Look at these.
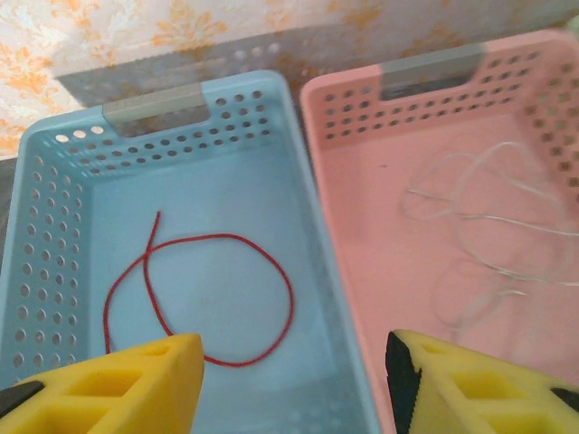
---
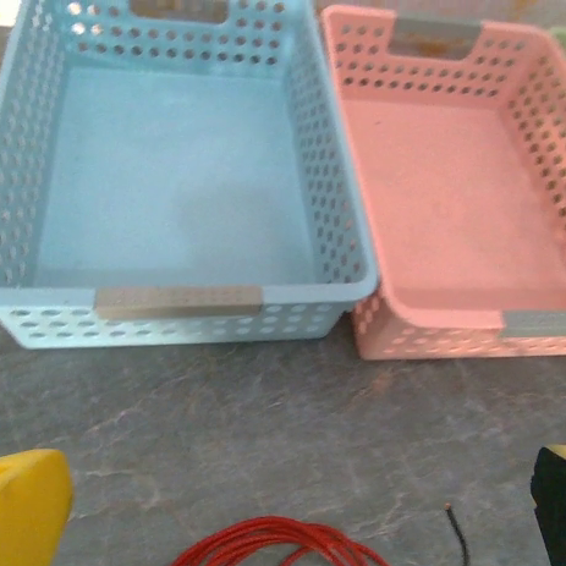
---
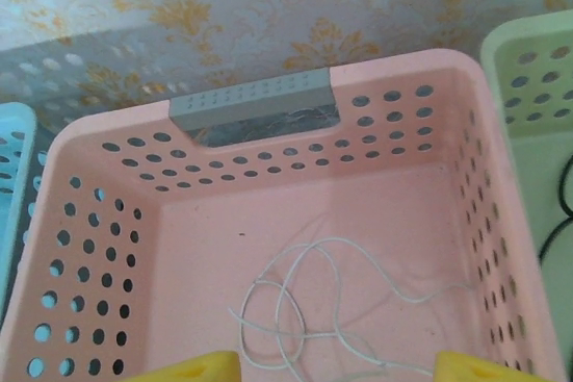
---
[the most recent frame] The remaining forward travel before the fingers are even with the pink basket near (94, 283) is 11 cm.
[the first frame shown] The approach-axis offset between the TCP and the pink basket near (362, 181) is 24 cm.
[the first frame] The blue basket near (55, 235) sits 28 cm from the camera.
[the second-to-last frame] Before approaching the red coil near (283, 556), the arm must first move 1 cm to the left and 17 cm down.
